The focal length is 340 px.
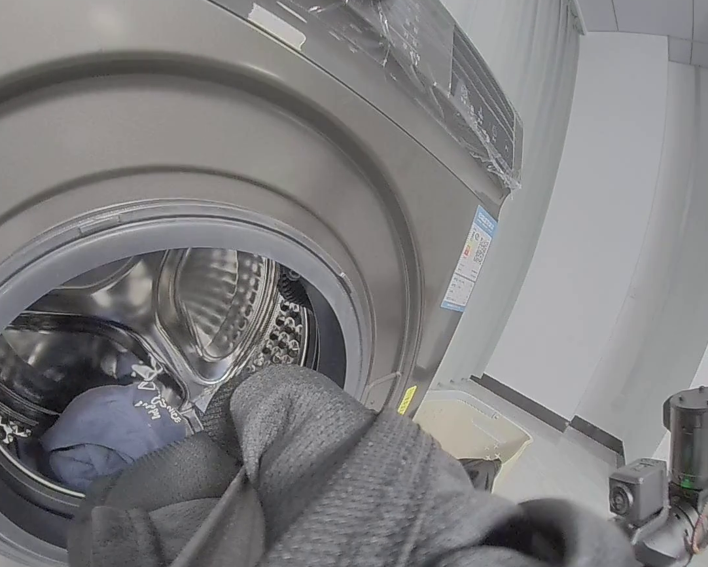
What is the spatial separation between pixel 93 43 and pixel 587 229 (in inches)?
105.64

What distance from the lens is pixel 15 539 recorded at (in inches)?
4.90

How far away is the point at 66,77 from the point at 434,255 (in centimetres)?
30.4

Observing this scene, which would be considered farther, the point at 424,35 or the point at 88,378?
the point at 88,378

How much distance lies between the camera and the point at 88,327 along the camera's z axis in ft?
1.242

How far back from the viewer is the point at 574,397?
2105 millimetres

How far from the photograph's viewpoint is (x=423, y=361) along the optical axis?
15.22 inches

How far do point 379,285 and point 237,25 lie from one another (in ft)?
0.709

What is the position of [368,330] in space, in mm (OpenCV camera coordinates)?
(13, 42, 305)

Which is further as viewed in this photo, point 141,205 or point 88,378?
point 88,378

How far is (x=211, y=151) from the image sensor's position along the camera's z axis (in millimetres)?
159

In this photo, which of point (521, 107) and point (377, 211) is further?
point (521, 107)

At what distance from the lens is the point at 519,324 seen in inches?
92.92

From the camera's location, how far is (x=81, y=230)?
0.397 feet

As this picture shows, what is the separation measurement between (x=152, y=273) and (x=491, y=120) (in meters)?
0.448

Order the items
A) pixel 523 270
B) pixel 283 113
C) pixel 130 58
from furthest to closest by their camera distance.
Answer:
pixel 523 270
pixel 283 113
pixel 130 58

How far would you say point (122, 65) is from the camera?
0.358 ft

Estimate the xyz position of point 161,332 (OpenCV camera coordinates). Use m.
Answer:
(-0.285, 0.076, 0.450)

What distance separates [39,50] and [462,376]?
2.428 m

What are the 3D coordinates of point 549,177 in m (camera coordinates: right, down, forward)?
(1.354, -0.708, 2.164)

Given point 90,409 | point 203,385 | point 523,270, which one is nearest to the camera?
point 90,409

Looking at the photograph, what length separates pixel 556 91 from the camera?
6.381ft

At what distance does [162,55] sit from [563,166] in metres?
2.779
